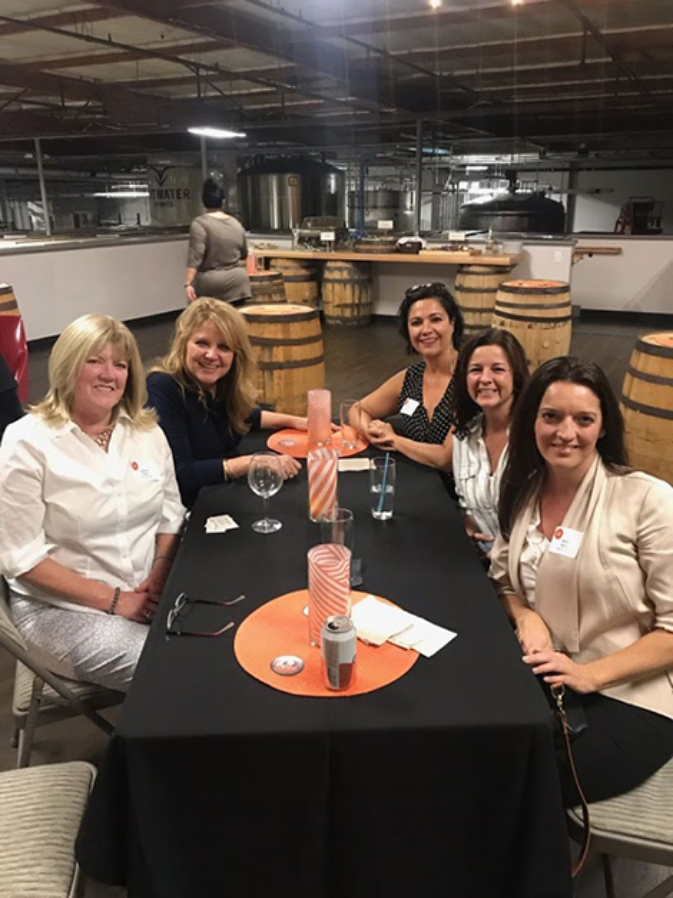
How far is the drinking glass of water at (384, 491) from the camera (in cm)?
199.6
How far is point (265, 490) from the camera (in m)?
1.97
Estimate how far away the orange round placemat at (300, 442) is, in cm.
264.5
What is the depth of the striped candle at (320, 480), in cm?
194.6
